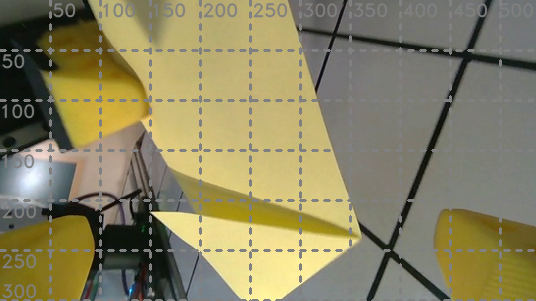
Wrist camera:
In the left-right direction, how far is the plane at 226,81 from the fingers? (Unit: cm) left by 0.9 cm
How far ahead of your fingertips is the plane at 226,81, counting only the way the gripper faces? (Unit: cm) 2.0 cm
